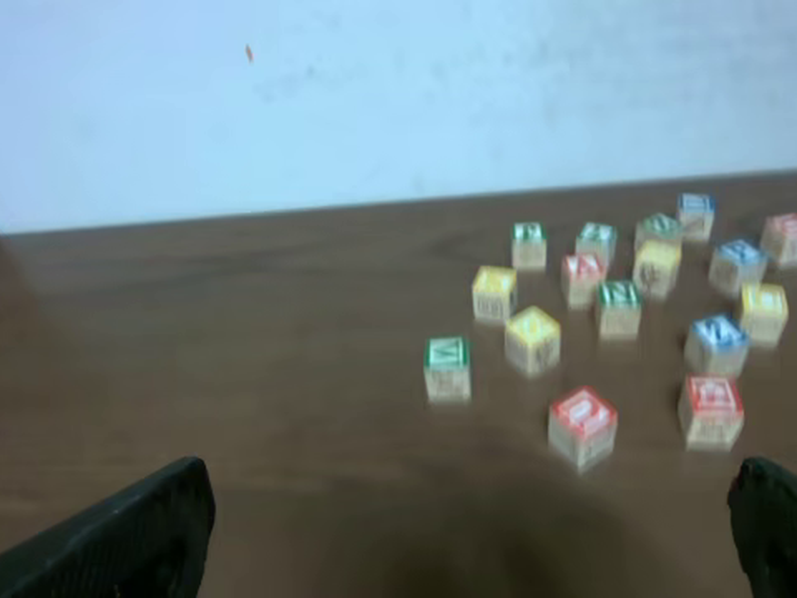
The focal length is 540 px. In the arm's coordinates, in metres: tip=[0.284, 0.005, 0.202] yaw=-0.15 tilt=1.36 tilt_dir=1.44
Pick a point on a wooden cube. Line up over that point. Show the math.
Wooden cube: at (583, 416)
Where the gripper would land: below the picture
Error right in the picture: about 0.060 m
Error up in the picture: about 0.156 m
Picture right, in the arm's axes = (cos(yaw), sin(yaw)) = (cos(-0.15), sin(-0.15)) = (0.989, -0.149)
Picture up, in the arm's axes = (-sin(yaw), cos(yaw)) = (0.149, 0.989)
Move = error right * picture right + error up * picture up = 0.060 * (0.989, -0.149) + 0.156 * (0.149, 0.989) = (0.083, 0.145) m
New position = tip + move = (0.284, 0.005) + (0.083, 0.145) = (0.367, 0.150) m
Length of the move = sqrt(0.083^2 + 0.145^2) = 0.167 m
Lined up already (within 0.02 m)? 0.167 >= 0.02, so no
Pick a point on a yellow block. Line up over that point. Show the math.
Yellow block: at (532, 326)
Where the gripper would land: below the picture
Error right in the picture: about 0.036 m
Error up in the picture: about 0.237 m
Picture right, in the arm's axes = (cos(yaw), sin(yaw)) = (cos(-0.15), sin(-0.15)) = (0.989, -0.149)
Picture up, in the arm's axes = (-sin(yaw), cos(yaw)) = (0.149, 0.989)
Move = error right * picture right + error up * picture up = 0.036 * (0.989, -0.149) + 0.237 * (0.149, 0.989) = (0.071, 0.229) m
New position = tip + move = (0.284, 0.005) + (0.071, 0.229) = (0.355, 0.234) m
Length of the move = sqrt(0.071^2 + 0.229^2) = 0.240 m
Lined up already (within 0.02 m)? 0.240 >= 0.02, so no
